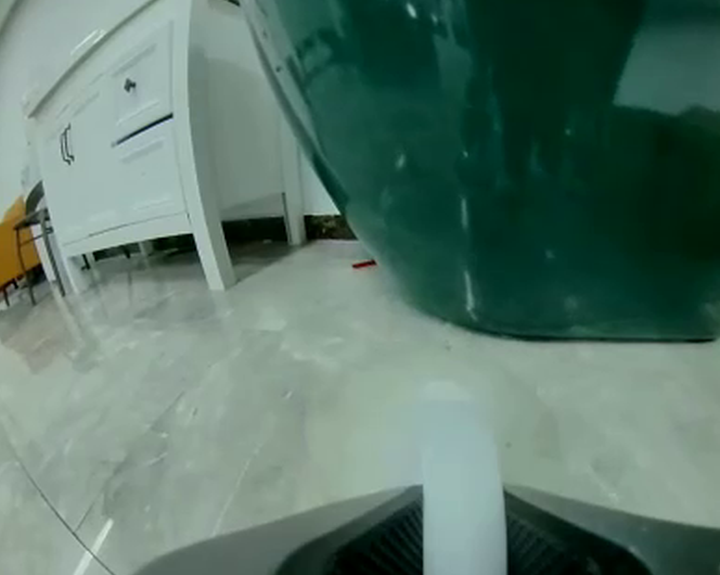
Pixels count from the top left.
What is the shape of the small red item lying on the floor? Thin and elongated
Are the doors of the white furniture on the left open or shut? The doors are shut.
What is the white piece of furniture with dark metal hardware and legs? A cabinet
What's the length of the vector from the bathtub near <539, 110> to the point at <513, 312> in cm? 25.8cm
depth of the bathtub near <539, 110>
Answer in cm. 21.1cm
